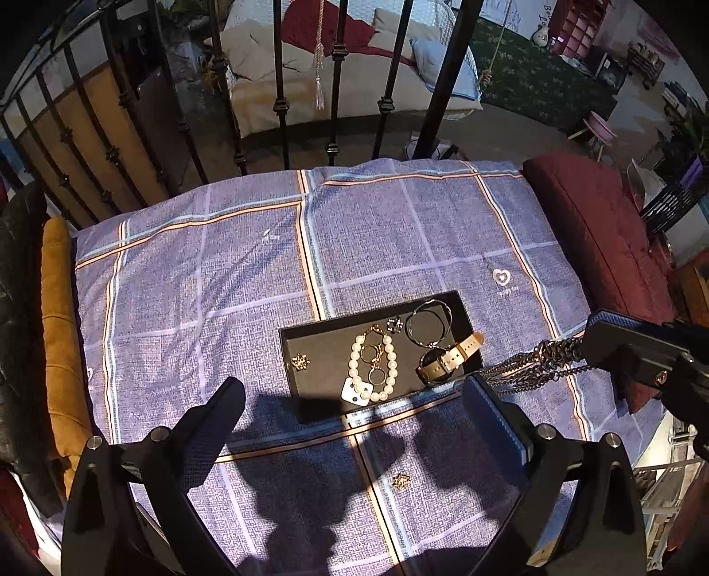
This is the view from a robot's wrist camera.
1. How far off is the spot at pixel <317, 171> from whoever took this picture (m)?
0.398 metres
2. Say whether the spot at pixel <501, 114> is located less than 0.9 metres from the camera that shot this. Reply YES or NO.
NO
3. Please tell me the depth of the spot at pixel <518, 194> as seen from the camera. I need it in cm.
40.5 centimetres
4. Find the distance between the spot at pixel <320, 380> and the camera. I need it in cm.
27.5 centimetres
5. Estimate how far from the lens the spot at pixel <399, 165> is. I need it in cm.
40.6 centimetres
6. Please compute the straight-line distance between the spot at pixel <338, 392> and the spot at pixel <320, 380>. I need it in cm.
2.2 centimetres
